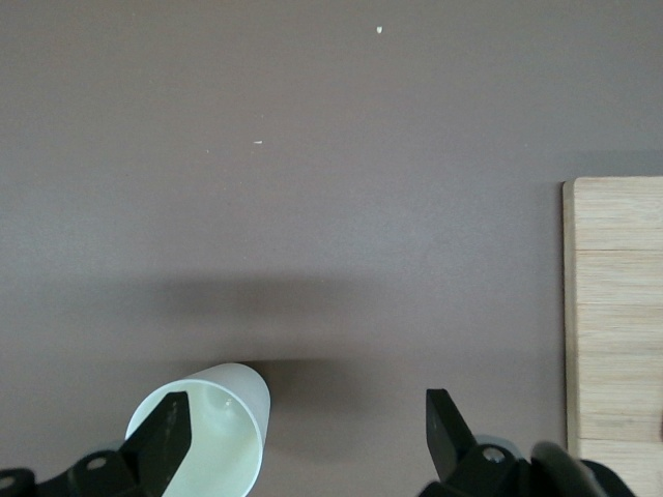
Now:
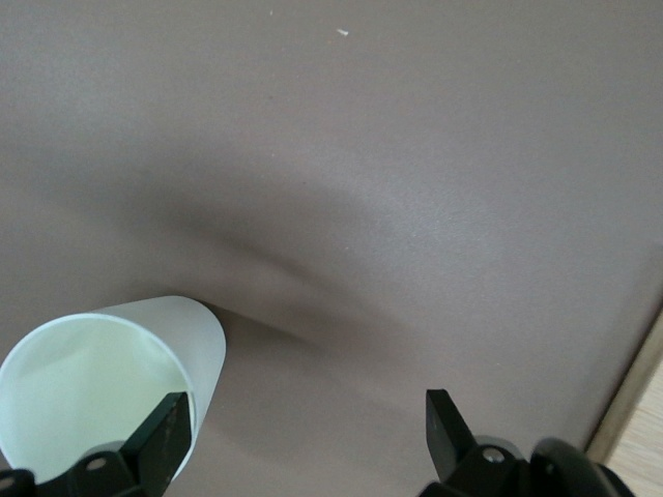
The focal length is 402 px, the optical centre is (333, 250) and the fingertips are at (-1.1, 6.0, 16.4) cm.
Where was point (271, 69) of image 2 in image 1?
[222, 185]
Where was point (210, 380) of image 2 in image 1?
[264, 410]
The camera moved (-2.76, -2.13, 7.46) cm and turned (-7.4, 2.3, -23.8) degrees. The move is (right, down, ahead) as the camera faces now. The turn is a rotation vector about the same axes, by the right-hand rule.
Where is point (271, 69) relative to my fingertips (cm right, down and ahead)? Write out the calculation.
Match in image 1: (222, 185)
Lens distortion: small
Corrected for the turn = (222, 185) rotated by (7.4, -2.3, 23.8) degrees = (249, 86)
Shift in x = 249 − 271 = -22 px
Pixels from centre = 249 − 333 = -84 px
Depth = (focal length × move right − pixels from centre × move ahead) / shift = (402 × (-2.76) − (-84) × 7.46) / (-22) = (-1109.52 − (-626.64)) / (-22) = -482.88 / (-22) = 21.9 cm
Right of the camera = (x − centre x) × depth / focal length = (271 − 333) × 21.9 / 402 = -3.4 cm
Down from the camera = (y − centre y) × depth / focal length = (69 − 250) × 21.9 / 402 = -9.9 cm
From the fingertips = (right, down, depth) − fingertips = (-3.4, -9.9, 21.9) − (-1.1, 6.0, 16.4) = (-2.3, -15.9, 5.5) cm
Between the fingers? no
